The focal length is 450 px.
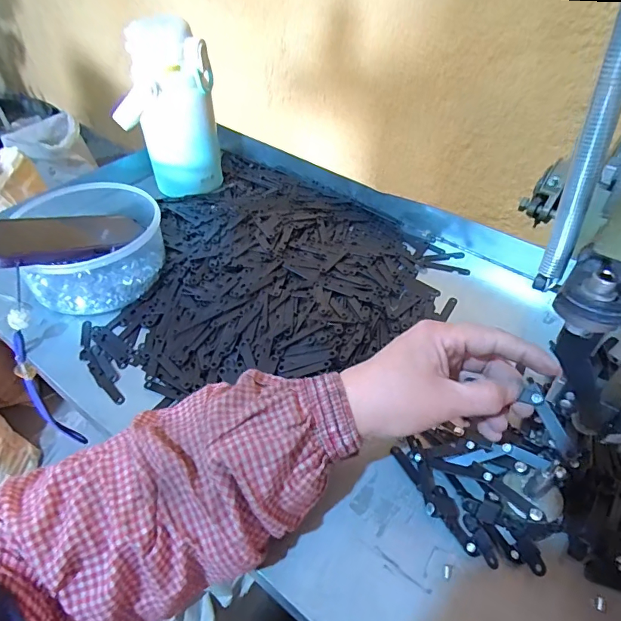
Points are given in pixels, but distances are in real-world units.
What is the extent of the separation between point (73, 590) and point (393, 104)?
1359 millimetres

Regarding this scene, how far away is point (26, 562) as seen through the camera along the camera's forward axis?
0.246m

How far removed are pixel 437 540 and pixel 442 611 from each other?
0.136 ft

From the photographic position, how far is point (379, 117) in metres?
1.364

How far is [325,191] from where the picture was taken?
1.964 feet

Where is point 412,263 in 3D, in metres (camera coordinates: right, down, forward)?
(0.116, -0.053, 0.511)

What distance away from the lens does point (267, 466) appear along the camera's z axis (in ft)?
0.843

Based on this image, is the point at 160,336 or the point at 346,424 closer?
the point at 346,424

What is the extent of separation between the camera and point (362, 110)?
4.550ft

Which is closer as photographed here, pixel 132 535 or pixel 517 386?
pixel 132 535

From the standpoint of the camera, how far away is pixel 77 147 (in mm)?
2062

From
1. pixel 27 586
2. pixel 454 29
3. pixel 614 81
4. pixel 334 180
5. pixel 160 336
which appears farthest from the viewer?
pixel 454 29

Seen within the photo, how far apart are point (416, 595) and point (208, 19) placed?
5.852 feet

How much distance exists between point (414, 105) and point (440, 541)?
1.225 metres

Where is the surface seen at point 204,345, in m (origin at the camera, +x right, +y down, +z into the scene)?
(-0.098, 0.032, 0.419)

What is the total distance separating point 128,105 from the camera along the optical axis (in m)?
0.529

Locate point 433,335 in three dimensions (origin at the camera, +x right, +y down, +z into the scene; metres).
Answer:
(0.079, 0.016, 0.291)

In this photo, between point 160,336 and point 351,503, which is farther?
point 160,336

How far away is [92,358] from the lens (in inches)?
16.58

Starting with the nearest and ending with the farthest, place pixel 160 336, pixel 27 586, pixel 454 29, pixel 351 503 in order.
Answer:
1. pixel 27 586
2. pixel 351 503
3. pixel 160 336
4. pixel 454 29

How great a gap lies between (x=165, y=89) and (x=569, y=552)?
57.4cm

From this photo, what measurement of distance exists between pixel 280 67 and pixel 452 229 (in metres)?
1.182

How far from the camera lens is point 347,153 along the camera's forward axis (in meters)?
1.502
